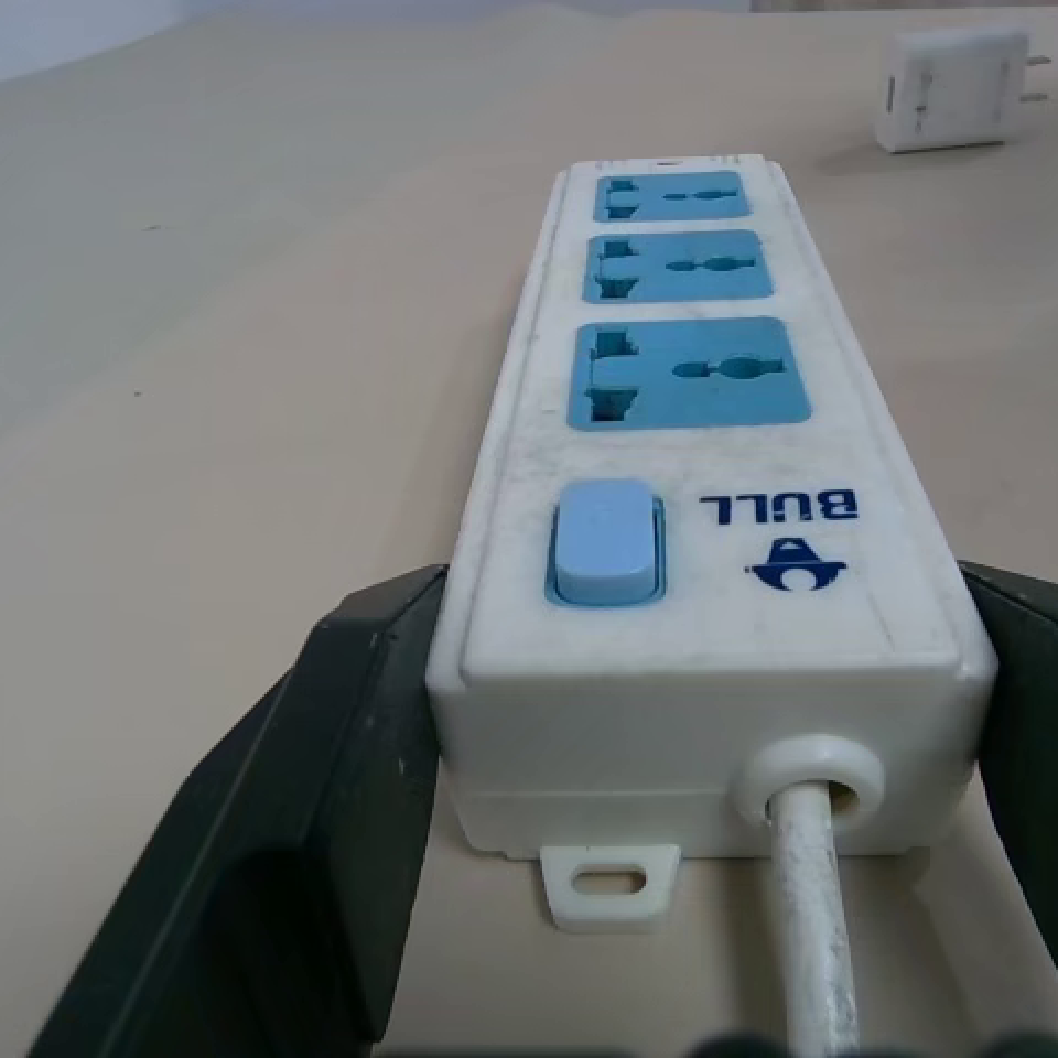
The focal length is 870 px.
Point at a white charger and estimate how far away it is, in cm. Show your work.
Position in the image: (959, 93)
Endpoints: (882, 93), (1025, 86)
Apparent size = √((1025 - 882)² + (93 - 86)²) = 143 px
Actual size ≈ 4.7 cm
Depth = focal length · actual size / apparent size = 870 · 4.7 / 143 = 28.6 cm
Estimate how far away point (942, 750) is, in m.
0.09
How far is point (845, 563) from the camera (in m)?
0.09
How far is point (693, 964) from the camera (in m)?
0.09
